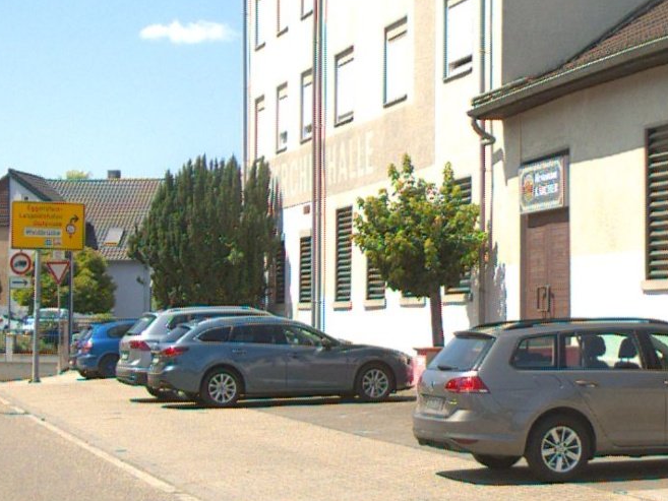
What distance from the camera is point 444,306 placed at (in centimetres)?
3076

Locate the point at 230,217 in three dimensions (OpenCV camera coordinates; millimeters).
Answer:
(-2579, -775, 41255)

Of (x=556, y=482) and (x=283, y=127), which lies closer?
(x=556, y=482)

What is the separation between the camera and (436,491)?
14.7m

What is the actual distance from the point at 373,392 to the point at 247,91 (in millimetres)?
18625

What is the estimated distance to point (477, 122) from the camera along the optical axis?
94.0 feet

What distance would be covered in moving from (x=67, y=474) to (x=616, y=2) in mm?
15540

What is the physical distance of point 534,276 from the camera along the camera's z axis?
2696 centimetres

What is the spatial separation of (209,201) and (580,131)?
57.4ft

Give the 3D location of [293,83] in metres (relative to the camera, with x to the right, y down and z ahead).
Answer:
(-1.01, -3.97, 41.43)

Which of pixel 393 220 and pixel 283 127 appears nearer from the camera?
pixel 393 220

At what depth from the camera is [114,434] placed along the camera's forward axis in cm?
2183

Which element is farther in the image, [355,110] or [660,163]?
[355,110]

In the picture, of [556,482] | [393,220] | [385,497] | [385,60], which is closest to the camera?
[385,497]

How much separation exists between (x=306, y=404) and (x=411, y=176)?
6.79 meters

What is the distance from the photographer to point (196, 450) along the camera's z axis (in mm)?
19200

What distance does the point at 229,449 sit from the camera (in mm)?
19072

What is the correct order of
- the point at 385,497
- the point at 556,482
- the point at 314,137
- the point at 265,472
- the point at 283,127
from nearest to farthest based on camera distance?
the point at 385,497 → the point at 556,482 → the point at 265,472 → the point at 314,137 → the point at 283,127

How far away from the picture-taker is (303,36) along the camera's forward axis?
4057 cm

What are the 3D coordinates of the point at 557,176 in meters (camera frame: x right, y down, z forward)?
(3.51, -1.10, 25.77)

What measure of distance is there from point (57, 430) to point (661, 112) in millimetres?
9501

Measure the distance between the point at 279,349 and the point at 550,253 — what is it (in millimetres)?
5103

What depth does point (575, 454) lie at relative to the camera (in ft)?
50.9
